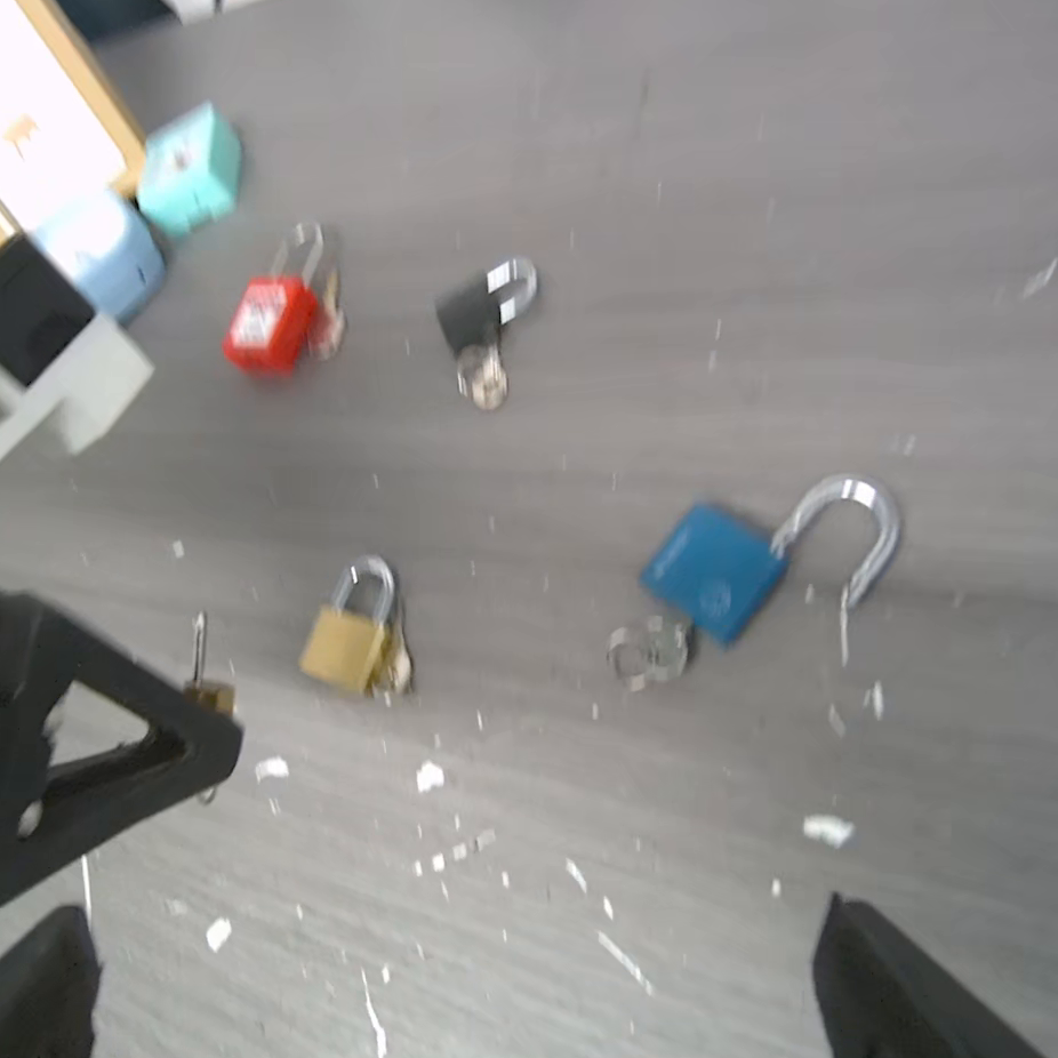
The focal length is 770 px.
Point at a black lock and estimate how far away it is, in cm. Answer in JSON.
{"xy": [473, 310], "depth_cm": 36.6}
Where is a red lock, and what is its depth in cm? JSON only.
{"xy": [270, 321], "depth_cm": 41.7}
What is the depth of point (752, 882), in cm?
23.3
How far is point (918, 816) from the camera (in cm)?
22.1
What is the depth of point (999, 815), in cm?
21.3
